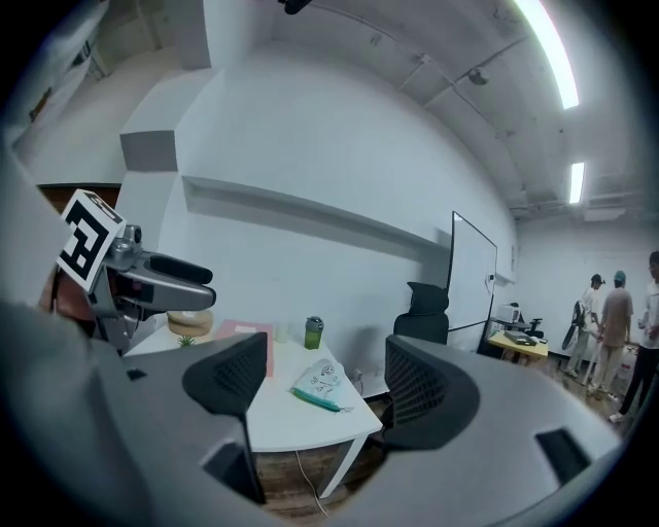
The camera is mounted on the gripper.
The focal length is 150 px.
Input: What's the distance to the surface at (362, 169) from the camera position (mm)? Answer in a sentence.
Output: The distance between the lens and the surface at (362, 169) is 850 mm.
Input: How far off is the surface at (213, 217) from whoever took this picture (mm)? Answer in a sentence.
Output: From the viewpoint of this photo, the surface at (213, 217) is 728 mm away.
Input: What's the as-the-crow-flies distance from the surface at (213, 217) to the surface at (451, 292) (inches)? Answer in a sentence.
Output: Measured point to point, the surface at (213, 217) and the surface at (451, 292) are 63.4 in apart.
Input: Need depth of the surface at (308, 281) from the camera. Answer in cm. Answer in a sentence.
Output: The surface at (308, 281) is at a depth of 91.7 cm.
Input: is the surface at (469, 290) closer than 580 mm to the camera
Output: no
